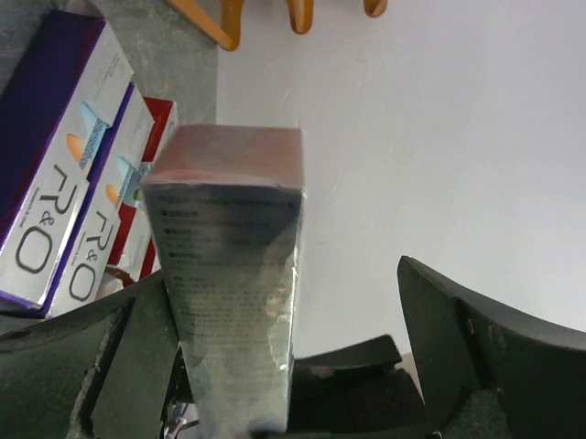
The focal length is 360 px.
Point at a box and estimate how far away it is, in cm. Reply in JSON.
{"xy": [222, 187], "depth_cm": 9.1}
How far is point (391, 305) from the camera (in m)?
0.886
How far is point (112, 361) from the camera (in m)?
0.086
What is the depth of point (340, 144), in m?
0.766
